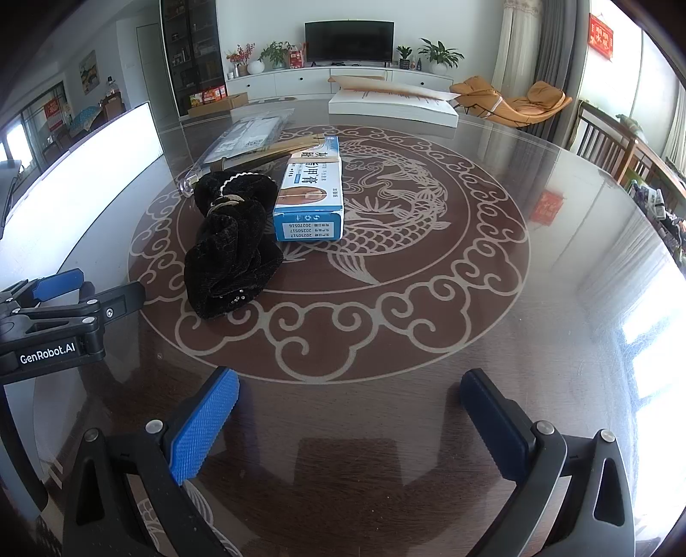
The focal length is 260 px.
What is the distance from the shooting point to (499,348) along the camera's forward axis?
0.402ft

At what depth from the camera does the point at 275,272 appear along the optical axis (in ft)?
0.503

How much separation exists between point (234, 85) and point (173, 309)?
327.3 centimetres

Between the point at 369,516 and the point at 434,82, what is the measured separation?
2.942 m

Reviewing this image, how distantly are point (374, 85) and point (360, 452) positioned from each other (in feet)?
1.669

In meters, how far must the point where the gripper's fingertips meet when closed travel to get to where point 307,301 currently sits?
0.041

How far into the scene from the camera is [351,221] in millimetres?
181

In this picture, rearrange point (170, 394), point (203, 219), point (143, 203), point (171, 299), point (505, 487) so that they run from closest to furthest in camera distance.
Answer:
point (505, 487) → point (170, 394) → point (171, 299) → point (203, 219) → point (143, 203)

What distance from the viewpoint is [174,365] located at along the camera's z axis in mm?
117

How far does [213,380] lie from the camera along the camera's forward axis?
0.300 ft

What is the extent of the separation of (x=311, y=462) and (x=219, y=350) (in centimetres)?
7.2

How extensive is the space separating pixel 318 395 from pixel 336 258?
0.273 feet

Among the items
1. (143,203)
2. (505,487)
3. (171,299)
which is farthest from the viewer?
(143,203)

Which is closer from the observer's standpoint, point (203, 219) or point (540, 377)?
point (540, 377)

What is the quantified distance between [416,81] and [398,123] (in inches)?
98.02

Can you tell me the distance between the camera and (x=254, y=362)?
120 mm

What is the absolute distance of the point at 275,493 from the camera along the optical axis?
0.084 meters

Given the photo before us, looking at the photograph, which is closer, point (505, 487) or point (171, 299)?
point (505, 487)

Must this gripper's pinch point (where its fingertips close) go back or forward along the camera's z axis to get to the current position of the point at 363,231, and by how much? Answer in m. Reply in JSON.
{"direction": "forward", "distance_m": 0.045}

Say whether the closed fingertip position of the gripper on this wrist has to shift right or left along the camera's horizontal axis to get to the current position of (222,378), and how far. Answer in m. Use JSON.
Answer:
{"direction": "left", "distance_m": 0.052}

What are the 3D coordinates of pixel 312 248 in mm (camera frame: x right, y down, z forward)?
(-22, -29, 165)

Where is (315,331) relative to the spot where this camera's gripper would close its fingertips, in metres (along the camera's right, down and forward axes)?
(-0.017, -0.018, 0.001)

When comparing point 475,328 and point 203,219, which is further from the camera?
point 203,219

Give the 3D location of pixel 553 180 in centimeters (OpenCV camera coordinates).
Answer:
(28.7, -15.9, 25.8)

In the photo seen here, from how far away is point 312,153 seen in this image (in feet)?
0.656

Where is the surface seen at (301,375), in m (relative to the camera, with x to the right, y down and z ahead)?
(-0.021, 0.038, 0.117)

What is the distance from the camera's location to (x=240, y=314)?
0.136 meters
